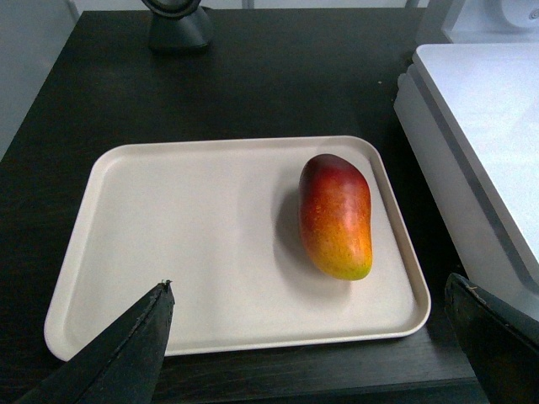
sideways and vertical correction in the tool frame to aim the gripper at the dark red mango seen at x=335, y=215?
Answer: Right: 37 mm, down: 67 mm.
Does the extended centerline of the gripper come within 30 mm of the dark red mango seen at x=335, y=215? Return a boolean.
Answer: False
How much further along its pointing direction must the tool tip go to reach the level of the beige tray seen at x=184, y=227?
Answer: 192 mm.
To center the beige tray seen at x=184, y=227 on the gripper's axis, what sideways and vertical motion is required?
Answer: Left: 94 mm, down: 107 mm.
